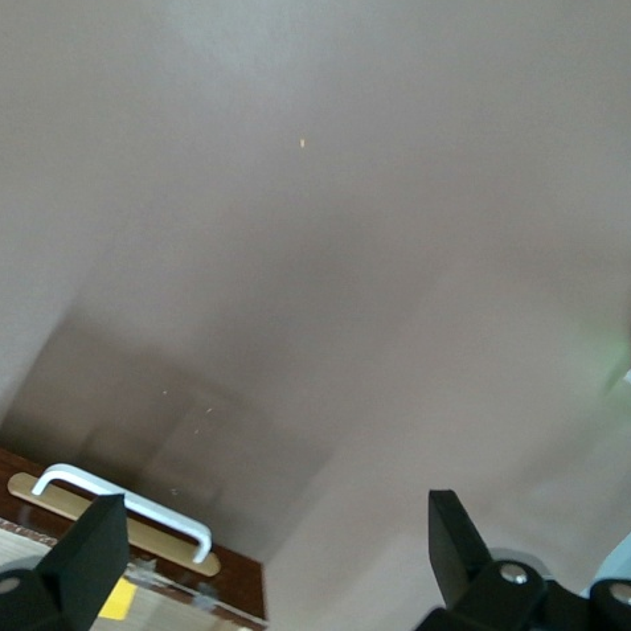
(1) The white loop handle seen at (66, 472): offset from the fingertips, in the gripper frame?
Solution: Left: 0.199 m, then down: 0.107 m, then forward: 0.265 m
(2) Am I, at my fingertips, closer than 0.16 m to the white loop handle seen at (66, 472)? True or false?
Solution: False
